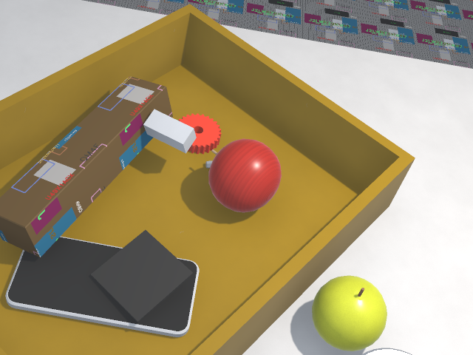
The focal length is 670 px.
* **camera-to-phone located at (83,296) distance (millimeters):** 560
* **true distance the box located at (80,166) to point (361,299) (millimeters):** 265
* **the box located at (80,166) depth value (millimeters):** 587
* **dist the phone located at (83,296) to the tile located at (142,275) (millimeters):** 51
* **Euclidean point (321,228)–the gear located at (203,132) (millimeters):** 158
